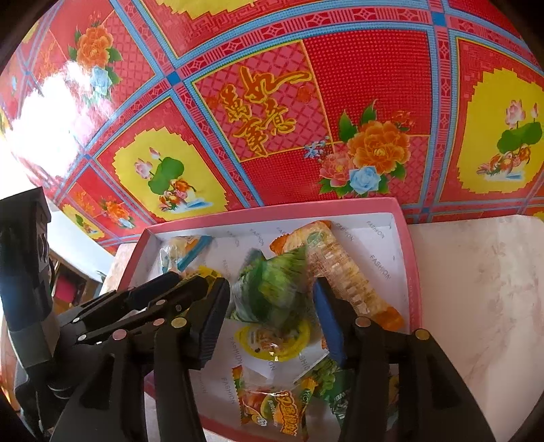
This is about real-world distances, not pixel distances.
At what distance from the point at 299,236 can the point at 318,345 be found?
0.269ft

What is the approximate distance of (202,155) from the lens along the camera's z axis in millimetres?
140

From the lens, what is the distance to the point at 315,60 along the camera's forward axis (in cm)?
7.7

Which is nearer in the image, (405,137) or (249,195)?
(405,137)

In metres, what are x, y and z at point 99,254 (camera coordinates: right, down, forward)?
(-0.550, 0.085, 0.491)

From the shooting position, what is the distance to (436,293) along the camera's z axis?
0.112 metres

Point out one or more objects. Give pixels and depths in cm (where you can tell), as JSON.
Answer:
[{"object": "orange cracker sleeve", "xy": [343, 275], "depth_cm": 12.6}, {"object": "green pea bag", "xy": [272, 289], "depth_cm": 11.2}, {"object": "box", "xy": [412, 272], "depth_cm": 10.3}, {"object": "orange-green snack bag", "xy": [272, 411]}, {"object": "round yellow jelly cup", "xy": [272, 340], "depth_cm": 11.8}]

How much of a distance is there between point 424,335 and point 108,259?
2.369 feet

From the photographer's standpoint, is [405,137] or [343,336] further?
[405,137]

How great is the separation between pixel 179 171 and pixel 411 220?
0.666ft

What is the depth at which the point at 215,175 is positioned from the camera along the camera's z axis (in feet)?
0.511

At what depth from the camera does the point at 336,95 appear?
0.299 ft

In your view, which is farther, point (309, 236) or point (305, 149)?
point (309, 236)

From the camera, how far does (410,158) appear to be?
110mm

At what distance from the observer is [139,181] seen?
0.173 m

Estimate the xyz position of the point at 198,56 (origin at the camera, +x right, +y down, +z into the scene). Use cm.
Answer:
(-4.0, -9.2, 7.9)

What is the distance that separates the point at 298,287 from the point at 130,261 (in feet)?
0.706

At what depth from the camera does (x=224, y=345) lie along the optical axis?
0.146 m
